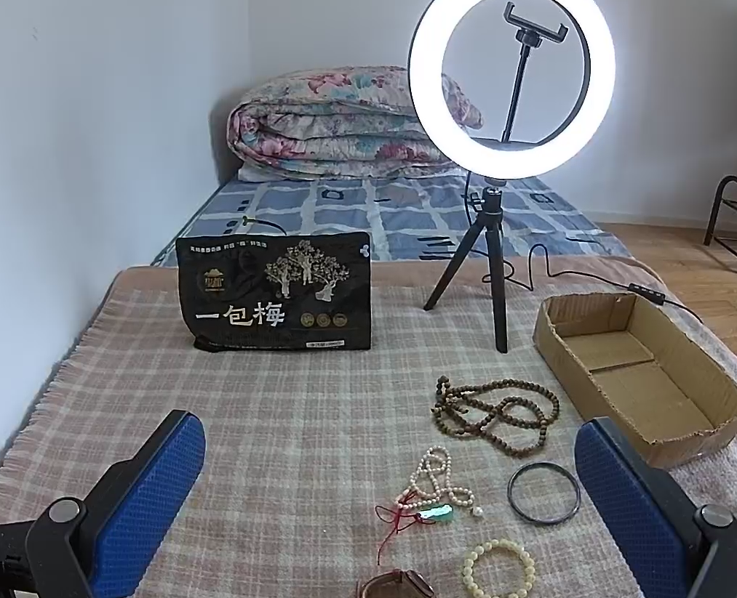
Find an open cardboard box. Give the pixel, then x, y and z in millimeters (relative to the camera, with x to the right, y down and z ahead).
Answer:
(639, 370), at (343, 93, 491)

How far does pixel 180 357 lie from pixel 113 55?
1.716 feet

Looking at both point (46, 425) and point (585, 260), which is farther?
point (585, 260)

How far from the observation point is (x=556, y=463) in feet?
1.273

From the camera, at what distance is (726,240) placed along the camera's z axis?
174.3cm

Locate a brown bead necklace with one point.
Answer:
(493, 406)

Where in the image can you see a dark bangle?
(544, 491)

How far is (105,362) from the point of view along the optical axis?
1.691 ft

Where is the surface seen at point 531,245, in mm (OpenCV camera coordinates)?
(332, -108, 868)

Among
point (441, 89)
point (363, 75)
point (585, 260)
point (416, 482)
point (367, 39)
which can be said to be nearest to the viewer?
point (416, 482)

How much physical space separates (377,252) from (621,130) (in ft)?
5.163

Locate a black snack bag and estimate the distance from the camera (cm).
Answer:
(275, 304), 53.5 cm

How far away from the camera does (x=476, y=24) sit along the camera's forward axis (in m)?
1.498

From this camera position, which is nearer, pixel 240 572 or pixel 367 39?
pixel 240 572

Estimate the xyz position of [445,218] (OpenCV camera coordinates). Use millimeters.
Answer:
(179, -188, 1022)

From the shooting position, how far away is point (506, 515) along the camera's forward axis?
1.124ft

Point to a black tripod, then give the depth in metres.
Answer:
(493, 283), 0.557 metres

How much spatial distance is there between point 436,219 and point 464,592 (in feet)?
2.788

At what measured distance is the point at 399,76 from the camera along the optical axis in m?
1.190

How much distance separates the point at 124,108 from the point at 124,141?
0.060 metres

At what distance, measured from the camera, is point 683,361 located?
0.453m

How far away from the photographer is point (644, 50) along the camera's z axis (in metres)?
1.494

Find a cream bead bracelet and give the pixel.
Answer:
(498, 573)
